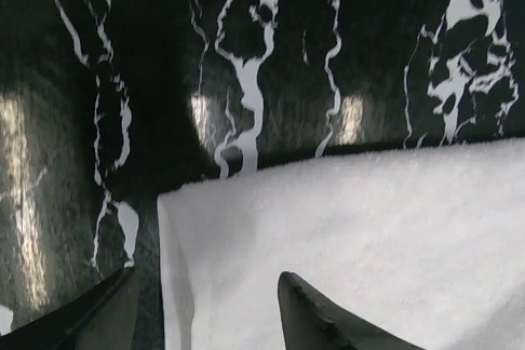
Prompt: how much do we shift the wrist sideways to center the fingers on the white towel @ column 431, row 242
[mm] Roughly is fine.
Response: 117 mm to the right.

Prompt: How far to go forward till I'm level with the white towel @ column 431, row 242? [mm] Roughly is fine.
Response: The white towel @ column 431, row 242 is 57 mm ahead.

